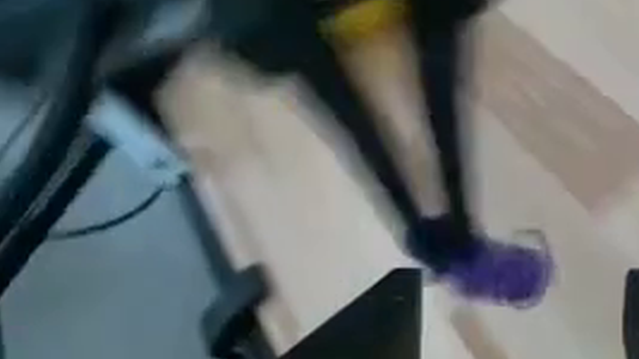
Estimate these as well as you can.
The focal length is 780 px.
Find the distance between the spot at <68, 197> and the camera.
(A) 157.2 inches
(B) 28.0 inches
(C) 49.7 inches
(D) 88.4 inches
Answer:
B
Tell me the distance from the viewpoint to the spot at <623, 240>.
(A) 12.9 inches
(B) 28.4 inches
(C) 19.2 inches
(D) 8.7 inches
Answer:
A
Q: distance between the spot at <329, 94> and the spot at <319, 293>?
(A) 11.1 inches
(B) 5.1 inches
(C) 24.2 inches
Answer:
A
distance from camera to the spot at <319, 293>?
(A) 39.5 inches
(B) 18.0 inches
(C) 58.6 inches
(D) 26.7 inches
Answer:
B
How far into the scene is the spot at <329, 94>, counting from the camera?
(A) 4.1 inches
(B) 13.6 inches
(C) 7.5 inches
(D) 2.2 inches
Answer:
C
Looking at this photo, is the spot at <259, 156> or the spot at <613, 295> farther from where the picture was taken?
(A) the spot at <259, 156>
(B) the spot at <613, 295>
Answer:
A
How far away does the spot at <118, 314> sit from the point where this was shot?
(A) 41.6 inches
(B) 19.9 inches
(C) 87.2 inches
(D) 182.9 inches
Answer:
C
